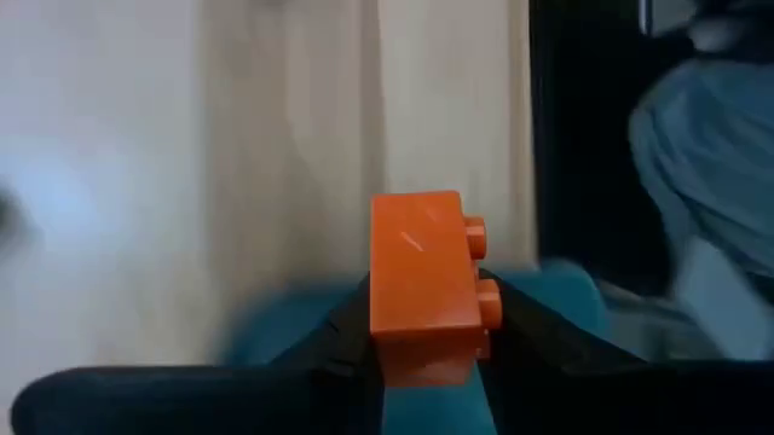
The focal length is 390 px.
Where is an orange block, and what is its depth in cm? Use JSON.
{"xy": [422, 284], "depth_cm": 7.7}
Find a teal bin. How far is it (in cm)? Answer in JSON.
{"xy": [569, 301], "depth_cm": 22.0}
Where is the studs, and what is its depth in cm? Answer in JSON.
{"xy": [475, 236], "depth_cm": 8.7}
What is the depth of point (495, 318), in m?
0.08
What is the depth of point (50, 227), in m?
0.17
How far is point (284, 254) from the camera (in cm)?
22.1
